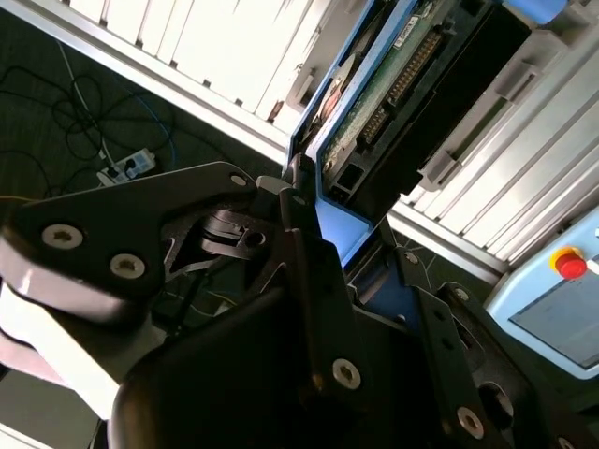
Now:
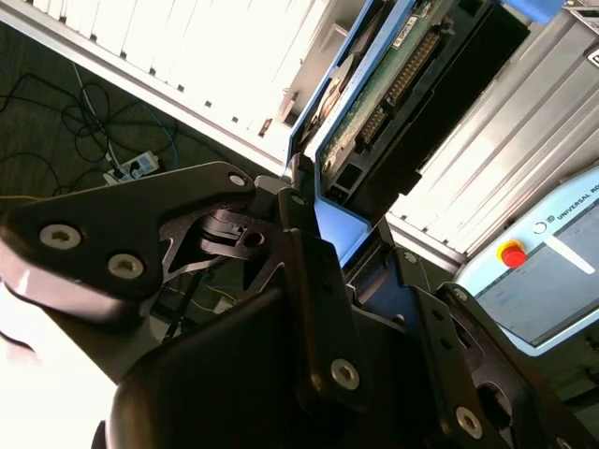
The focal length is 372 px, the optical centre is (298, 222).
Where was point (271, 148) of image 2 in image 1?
[281, 136]
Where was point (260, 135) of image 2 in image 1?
[269, 121]
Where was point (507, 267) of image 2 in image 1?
[562, 277]
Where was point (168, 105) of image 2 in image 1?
[159, 85]
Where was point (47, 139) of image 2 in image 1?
[37, 136]
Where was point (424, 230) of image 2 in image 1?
[460, 234]
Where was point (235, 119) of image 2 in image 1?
[239, 102]
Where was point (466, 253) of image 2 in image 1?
[508, 261]
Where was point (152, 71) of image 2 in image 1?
[138, 43]
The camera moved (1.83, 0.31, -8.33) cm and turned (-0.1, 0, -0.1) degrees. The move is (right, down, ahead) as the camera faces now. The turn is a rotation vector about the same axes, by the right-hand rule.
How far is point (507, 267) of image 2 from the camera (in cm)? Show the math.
In image 1: (562, 277)
Lens distortion: small
Without the rotation = (562, 277) rotated by (0.1, 0, 0.1) degrees = (562, 277)
Shift in x = 562 - 507 = 55 px
Pixels from centre = 562 - 298 = 264 px
Depth = (focal length · move right - pixels from centre · move ahead) / shift = (372 · 1.83 - 264 · (-8.33)) / 55 = (680.76 - (-2199.12)) / 55 = 2879.88 / 55 = 52.4 cm
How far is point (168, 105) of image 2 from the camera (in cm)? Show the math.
In image 1: (159, 85)
Lens distortion: small
Without the rotation = (159, 85) rotated by (0.1, 0, 0.1) degrees = (159, 84)
Shift in y = 84 - 105 = -21 px
Pixels from centre = 84 - 222 = -138 px
Depth = (focal length · move down - pixels from centre · move ahead) / shift = (372 · 0.31 - (-138) · (-8.33)) / (-21) = (115.32 - 1149.54) / (-21) = -1034.22 / (-21) = 49.2 cm
